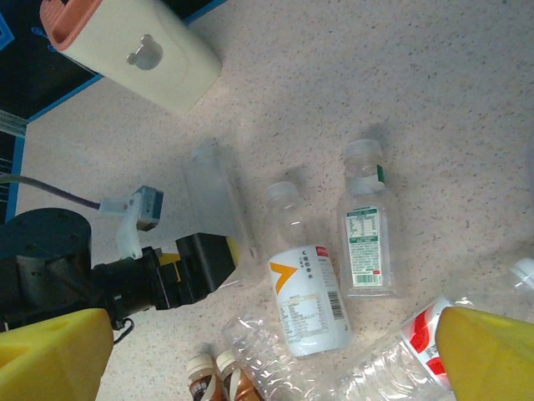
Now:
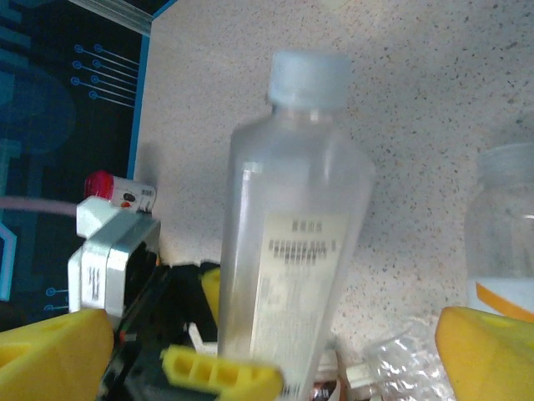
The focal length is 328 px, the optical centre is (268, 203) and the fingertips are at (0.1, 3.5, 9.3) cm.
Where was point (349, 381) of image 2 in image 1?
[219, 368]
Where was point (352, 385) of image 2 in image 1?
[221, 369]
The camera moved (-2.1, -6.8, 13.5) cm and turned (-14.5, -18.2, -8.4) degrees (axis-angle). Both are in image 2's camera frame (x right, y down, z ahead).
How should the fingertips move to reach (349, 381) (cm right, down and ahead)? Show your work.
Match in image 1: (219, 368)
Lens distortion: small
With the camera's turn undone = (219, 368) rotated by (14.5, 18.2, 8.4) degrees = (308, 272)
Shift in y = 272 - 381 = -109 px
Pixels from centre = 272 - 203 = 69 px
Depth = (focal length * move down - pixels from centre * move ahead) / shift = (328 * (-6.8) - 69 * 13.5) / (-109) = (-2230.4 - 931.5) / (-109) = -3161.9 / (-109) = 29.0 cm
Right of the camera ~ 7.2 cm
Down from the camera ~ 15.9 cm
Offset = (right, down, depth) - fingertips = (7.2, 15.9, 29.0) - (0.1, 3.5, 9.3) = (7.1, 12.4, 19.7) cm
Is that point where the fingertips would close? no
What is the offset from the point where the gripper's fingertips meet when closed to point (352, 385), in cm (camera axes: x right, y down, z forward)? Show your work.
Match in image 1: (221, 369)
Lens distortion: small
With the camera's turn undone = (221, 369) rotated by (14.5, 18.2, 8.4) degrees = (310, 274)
Shift in y = 274 - 385 = -111 px
Pixels from centre = 274 - 203 = 71 px
Depth = (focal length * move down - pixels from centre * move ahead) / shift = (328 * (-6.8) - 71 * 13.5) / (-111) = (-2230.4 - 958.5) / (-111) = -3188.9 / (-111) = 28.7 cm
Right of the camera ~ 7.5 cm
Down from the camera ~ 16.1 cm
Offset = (right, down, depth) - fingertips = (7.5, 16.1, 28.7) - (0.1, 3.5, 9.3) = (7.4, 12.6, 19.4) cm
Is that point where the fingertips would close? no
